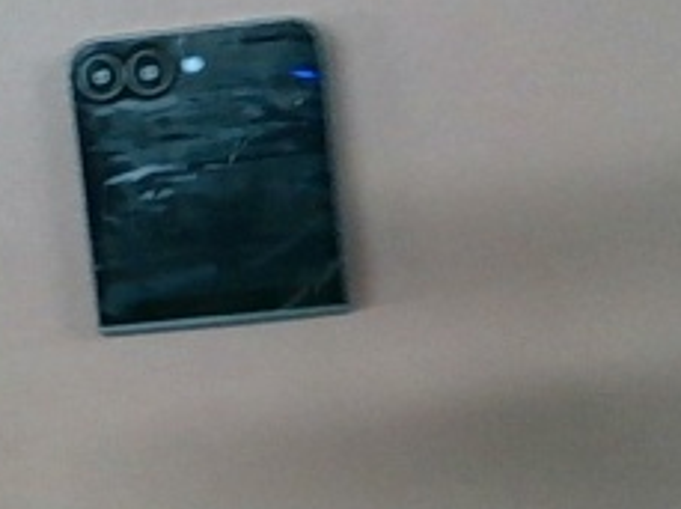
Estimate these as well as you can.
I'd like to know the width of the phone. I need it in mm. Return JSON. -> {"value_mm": 69}
